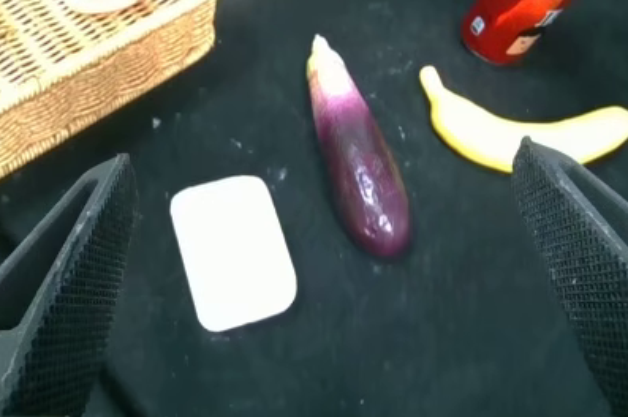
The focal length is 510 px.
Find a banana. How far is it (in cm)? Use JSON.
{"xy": [484, 136], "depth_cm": 36.6}
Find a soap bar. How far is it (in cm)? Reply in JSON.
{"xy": [234, 253], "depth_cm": 29.5}
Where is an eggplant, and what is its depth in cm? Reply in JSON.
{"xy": [367, 188], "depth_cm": 31.6}
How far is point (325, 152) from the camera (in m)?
0.340
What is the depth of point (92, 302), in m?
0.096
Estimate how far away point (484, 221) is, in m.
0.365
